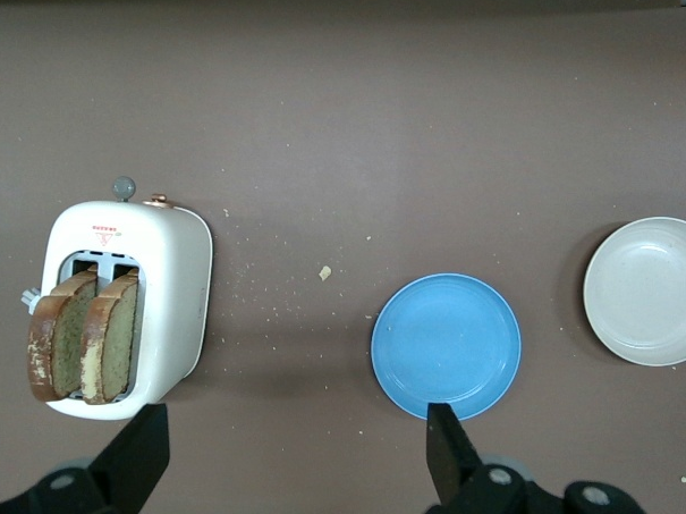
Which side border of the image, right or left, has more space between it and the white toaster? right
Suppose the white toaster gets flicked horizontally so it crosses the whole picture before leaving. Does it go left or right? right
